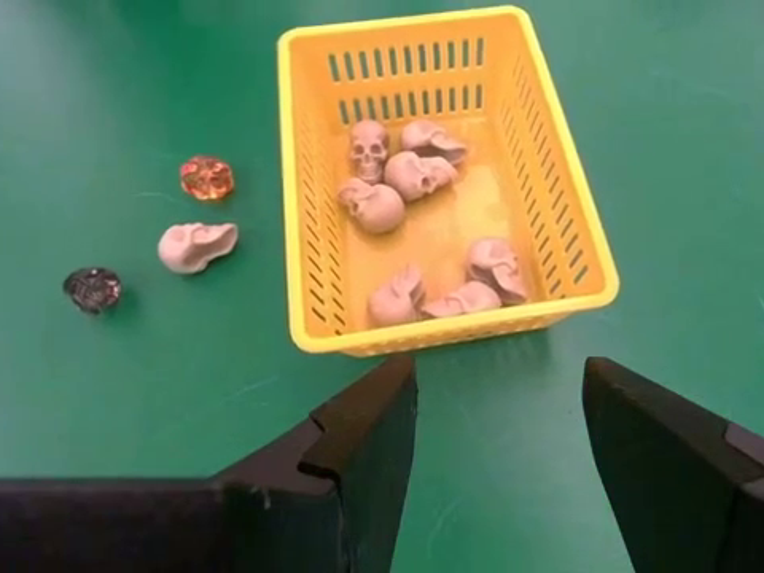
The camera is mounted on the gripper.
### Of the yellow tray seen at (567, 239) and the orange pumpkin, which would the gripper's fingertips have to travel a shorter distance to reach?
The yellow tray

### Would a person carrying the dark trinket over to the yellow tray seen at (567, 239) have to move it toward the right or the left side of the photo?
Right

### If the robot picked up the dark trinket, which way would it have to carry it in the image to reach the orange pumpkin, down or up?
Up

